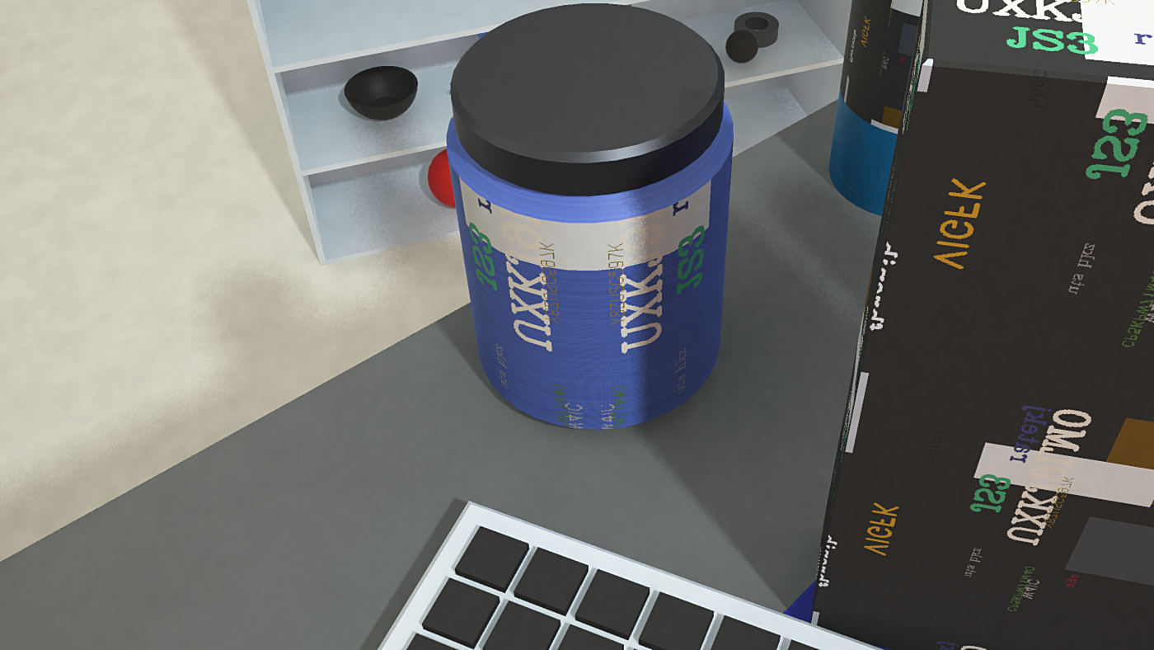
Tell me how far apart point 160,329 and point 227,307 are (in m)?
0.084

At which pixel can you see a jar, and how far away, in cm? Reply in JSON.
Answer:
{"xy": [593, 209], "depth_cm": 31.4}

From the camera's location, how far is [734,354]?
1.334 feet

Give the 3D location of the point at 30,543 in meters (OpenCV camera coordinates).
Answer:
(-0.579, 0.231, 1.219)

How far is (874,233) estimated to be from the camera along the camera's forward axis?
1.468 feet

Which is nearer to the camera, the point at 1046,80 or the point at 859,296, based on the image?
the point at 1046,80

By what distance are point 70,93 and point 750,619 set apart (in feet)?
5.799

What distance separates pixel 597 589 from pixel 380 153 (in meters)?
1.148

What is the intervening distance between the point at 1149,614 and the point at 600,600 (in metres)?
0.140

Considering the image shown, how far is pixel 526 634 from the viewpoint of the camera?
0.315 metres

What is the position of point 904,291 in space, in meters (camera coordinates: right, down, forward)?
(0.065, -0.007, 0.230)

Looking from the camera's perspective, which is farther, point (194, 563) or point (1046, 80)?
point (194, 563)

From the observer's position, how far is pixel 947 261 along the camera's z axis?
0.222 meters

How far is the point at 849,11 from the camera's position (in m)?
1.462

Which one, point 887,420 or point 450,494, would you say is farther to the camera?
point 450,494

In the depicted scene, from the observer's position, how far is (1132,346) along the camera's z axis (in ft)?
0.738

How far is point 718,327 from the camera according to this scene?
385mm

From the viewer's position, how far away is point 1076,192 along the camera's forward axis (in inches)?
8.01
